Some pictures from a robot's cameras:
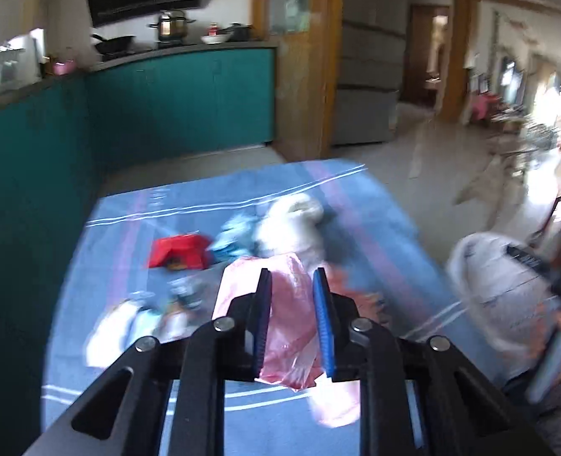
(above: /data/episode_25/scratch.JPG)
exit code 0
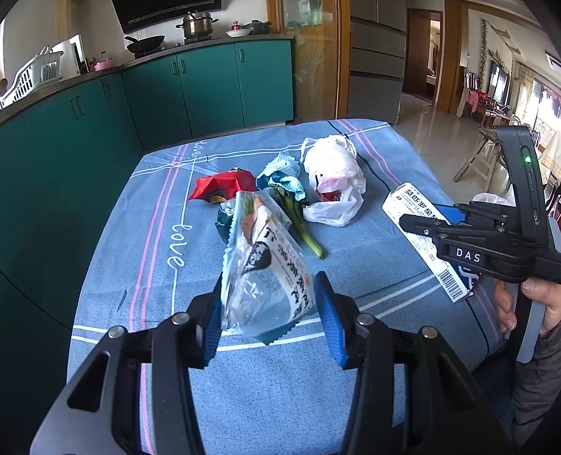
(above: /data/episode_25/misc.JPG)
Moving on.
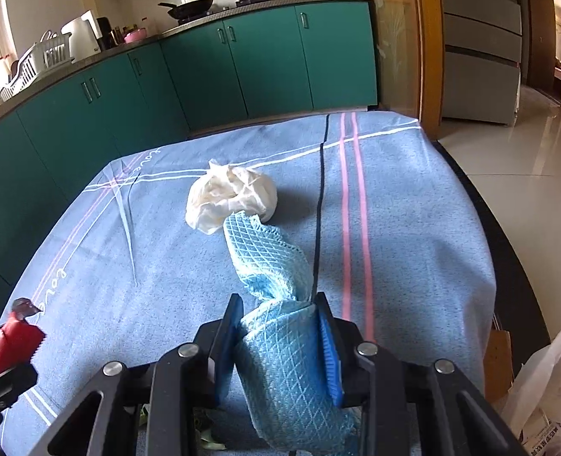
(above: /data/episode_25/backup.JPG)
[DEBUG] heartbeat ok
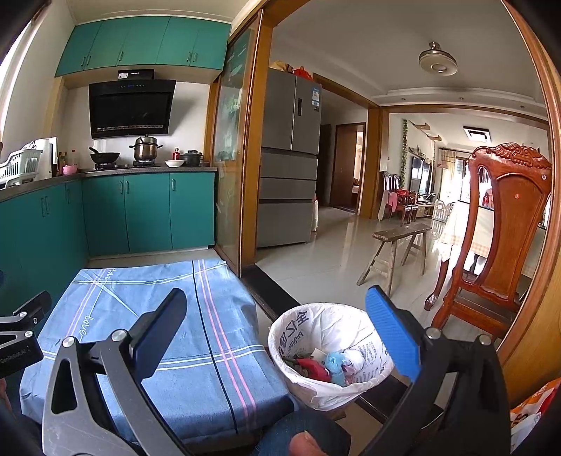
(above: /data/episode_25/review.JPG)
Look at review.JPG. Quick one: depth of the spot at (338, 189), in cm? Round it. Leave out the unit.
508
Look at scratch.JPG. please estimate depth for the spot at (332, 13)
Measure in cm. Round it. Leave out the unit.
87
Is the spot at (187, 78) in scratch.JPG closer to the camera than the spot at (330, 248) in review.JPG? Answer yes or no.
Yes
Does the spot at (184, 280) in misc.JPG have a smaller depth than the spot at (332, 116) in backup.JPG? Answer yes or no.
Yes
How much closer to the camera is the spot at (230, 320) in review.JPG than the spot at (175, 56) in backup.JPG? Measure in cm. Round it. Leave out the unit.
84
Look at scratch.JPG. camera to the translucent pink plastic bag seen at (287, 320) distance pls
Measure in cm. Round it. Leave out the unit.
12
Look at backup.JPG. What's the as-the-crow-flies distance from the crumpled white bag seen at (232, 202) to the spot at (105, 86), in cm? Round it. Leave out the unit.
114
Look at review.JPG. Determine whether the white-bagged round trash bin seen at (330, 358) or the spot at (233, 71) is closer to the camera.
white-bagged round trash bin seen at (330, 358)
